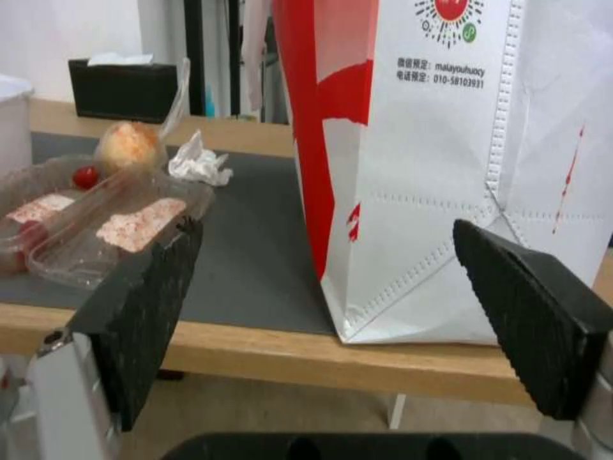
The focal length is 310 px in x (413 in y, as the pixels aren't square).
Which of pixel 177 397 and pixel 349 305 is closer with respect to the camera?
pixel 349 305

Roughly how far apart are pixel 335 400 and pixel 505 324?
119.3cm

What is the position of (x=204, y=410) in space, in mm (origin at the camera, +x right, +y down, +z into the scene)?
(-366, 480, 1091)

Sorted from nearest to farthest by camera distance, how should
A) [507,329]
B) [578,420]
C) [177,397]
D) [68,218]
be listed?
[578,420] < [507,329] < [68,218] < [177,397]

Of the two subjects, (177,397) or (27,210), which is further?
(177,397)

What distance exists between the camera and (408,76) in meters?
0.20

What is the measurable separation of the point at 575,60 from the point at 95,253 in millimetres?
403

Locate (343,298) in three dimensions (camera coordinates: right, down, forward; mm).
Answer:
(28, 41, 246)

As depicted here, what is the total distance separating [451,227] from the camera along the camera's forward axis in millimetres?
221

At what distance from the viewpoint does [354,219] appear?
22.5 cm

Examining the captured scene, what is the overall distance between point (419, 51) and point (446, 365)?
173 mm

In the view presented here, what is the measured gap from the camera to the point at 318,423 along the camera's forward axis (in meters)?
1.11

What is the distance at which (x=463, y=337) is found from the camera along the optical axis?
0.795 ft

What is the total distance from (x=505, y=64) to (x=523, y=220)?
0.269 feet

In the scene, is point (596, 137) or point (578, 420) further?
point (596, 137)

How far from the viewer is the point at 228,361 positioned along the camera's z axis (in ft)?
0.80

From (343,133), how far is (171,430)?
108.7 centimetres

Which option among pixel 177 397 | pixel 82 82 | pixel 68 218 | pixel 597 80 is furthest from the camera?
pixel 177 397

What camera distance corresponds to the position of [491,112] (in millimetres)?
199

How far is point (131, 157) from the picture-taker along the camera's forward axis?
467mm

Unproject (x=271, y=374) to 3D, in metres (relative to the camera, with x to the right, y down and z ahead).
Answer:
(-0.029, 0.086, 0.245)

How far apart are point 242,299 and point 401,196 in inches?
6.18

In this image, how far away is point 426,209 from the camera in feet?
0.72
